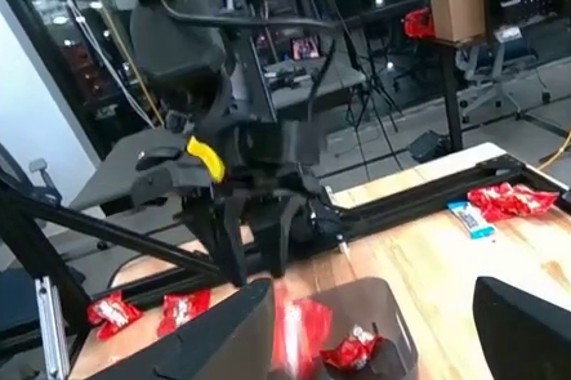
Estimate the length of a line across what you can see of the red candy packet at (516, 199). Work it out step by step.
Real span ≈ 10.9 cm
Edge pixels: (476, 206), (553, 193)
Span in the image = sqrt((553 - 476)^2 + (206 - 193)^2) = 78 px
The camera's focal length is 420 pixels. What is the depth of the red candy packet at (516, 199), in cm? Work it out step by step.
Depth = focal length * real span / span in the image = 420 * 10.9 / 78 = 58.7 cm
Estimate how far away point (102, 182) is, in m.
1.097
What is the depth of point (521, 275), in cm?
50.5
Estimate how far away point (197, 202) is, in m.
0.320
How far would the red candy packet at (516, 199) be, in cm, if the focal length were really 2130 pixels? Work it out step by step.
Depth = focal length * real span / span in the image = 2130 * 10.9 / 78 = 297.7 cm
